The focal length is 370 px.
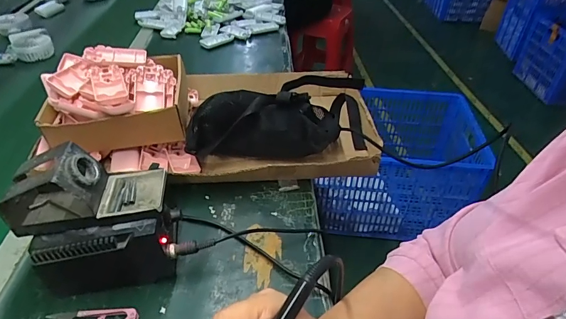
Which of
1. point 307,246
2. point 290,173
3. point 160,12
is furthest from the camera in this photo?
point 160,12

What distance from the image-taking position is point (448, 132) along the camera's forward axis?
1.469 m

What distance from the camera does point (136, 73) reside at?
59.8cm

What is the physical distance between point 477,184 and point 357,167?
0.787m

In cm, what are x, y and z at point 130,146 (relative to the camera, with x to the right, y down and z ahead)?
(-25.2, -2.1, 61.3)

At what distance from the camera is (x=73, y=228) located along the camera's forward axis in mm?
416

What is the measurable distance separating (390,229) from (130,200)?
113.0 cm

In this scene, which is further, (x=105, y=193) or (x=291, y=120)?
(x=291, y=120)

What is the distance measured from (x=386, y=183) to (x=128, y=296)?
98.4 centimetres

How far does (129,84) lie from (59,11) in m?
0.979

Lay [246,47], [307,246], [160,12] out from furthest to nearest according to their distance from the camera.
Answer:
1. [160,12]
2. [246,47]
3. [307,246]

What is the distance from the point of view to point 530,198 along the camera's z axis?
26.1 centimetres

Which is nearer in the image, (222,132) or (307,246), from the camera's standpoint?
(307,246)

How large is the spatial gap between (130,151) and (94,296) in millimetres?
249

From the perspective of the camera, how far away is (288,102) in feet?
2.085

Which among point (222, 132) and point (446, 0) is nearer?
point (222, 132)

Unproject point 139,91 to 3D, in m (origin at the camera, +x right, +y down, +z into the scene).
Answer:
(-0.229, -0.108, 0.591)

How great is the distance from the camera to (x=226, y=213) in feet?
1.817

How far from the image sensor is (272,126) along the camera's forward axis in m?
0.597

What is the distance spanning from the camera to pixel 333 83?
2.407 feet

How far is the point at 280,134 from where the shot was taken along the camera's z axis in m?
0.597

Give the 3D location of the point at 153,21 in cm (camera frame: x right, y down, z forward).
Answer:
(-40.9, -43.7, 116.8)

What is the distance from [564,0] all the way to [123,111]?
2274mm
